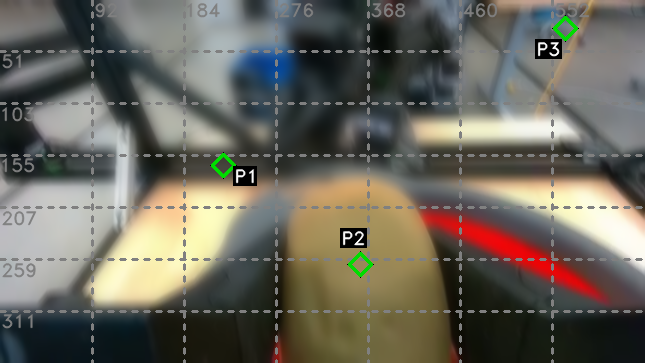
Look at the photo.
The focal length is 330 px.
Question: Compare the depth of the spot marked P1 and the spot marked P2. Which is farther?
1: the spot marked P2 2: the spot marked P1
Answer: 2: the spot marked P1

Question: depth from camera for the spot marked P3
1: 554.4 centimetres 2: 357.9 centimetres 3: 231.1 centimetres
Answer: 2: 357.9 centimetres

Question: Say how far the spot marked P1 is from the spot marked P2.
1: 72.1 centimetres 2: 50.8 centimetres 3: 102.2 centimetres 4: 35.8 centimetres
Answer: 2: 50.8 centimetres

